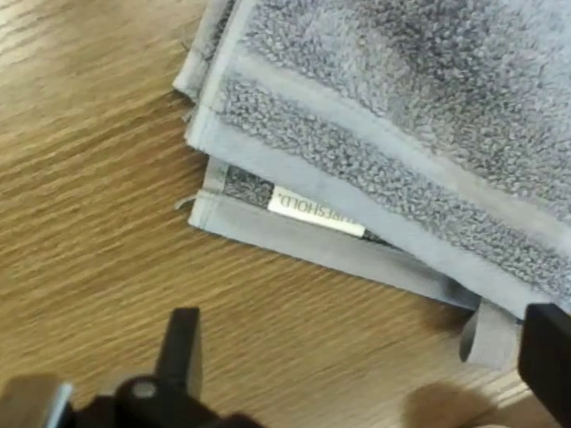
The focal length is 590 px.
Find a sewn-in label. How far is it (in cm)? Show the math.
Location: (316, 208)
Edges: (271, 197), (365, 232)
Size in pixels = sqrt((365 - 271)**2 + (232 - 197)**2) = 100 px
True size ~ 4.1 cm
Depth = focal length * true size / size in pixels = 590 * 4.1 / 100 = 24.2 cm
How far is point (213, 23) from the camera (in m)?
0.21
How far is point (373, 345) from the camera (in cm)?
25.5
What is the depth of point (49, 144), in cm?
21.8
